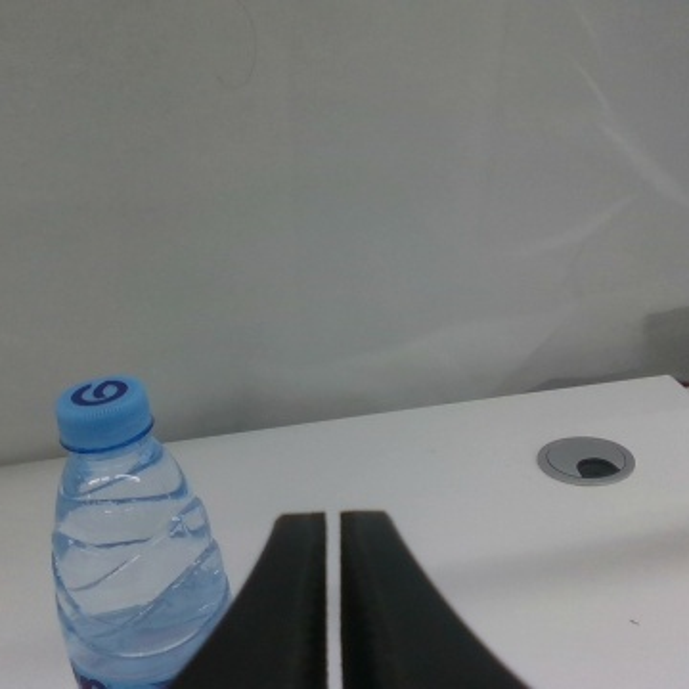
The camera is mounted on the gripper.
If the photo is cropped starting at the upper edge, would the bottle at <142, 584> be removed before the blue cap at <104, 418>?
no
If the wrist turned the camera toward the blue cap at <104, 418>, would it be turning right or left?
left
